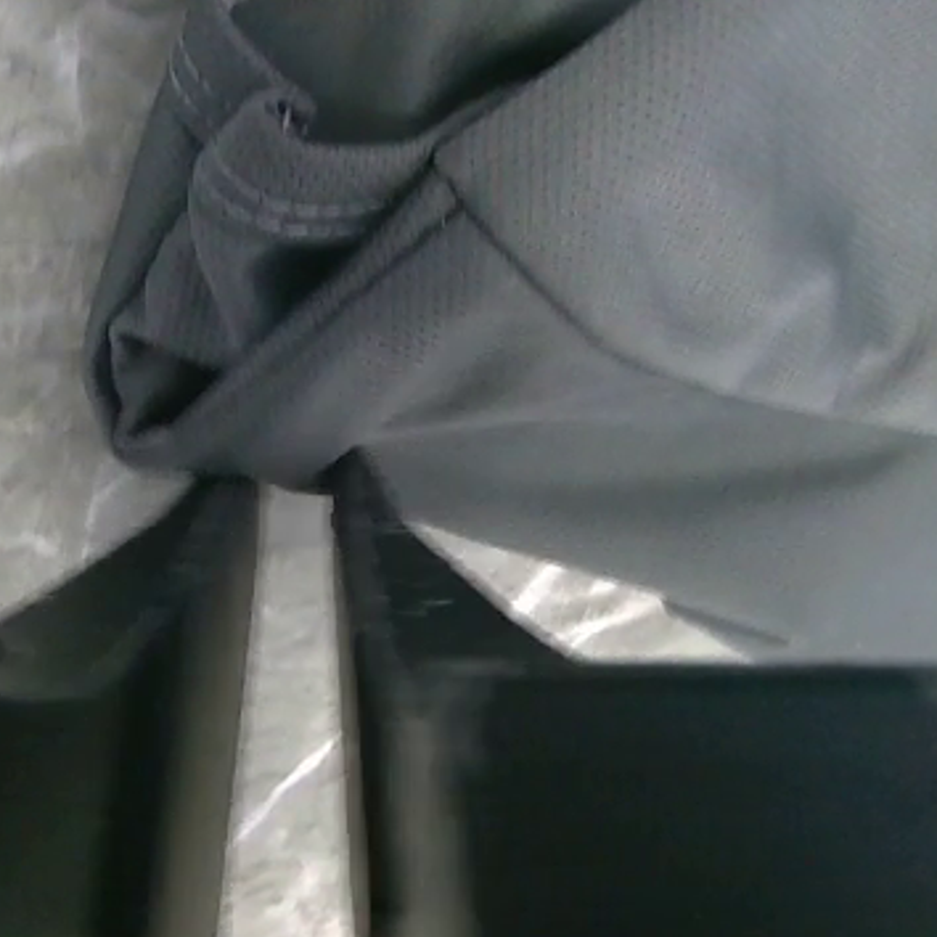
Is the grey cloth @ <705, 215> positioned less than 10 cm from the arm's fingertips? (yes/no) yes
